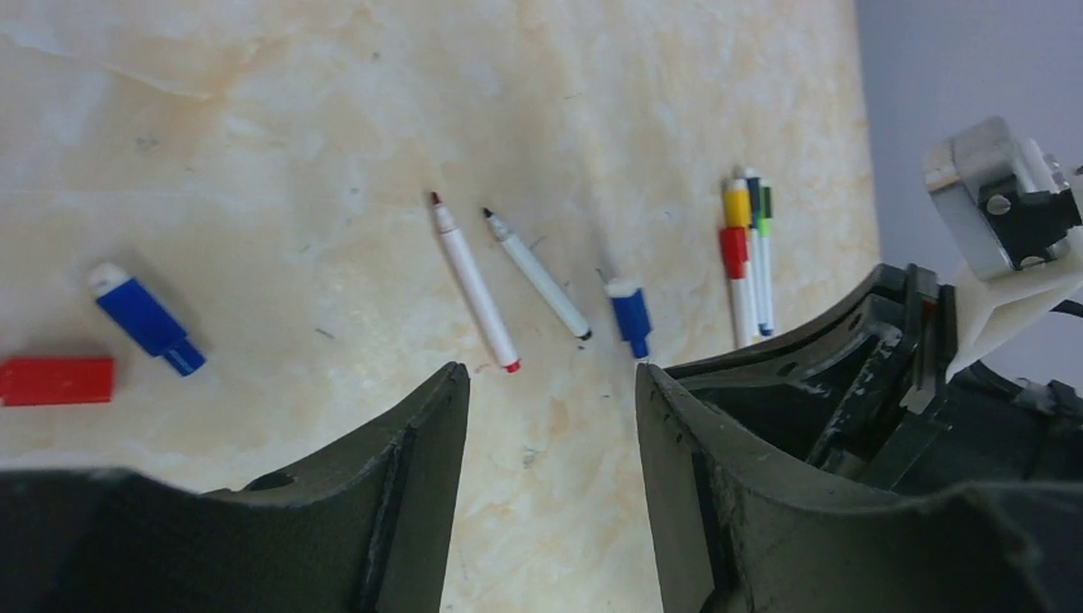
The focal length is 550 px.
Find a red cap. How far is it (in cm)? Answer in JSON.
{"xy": [38, 379], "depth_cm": 15.1}
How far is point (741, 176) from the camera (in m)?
0.380
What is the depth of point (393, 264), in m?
0.226
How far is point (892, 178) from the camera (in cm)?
53.2
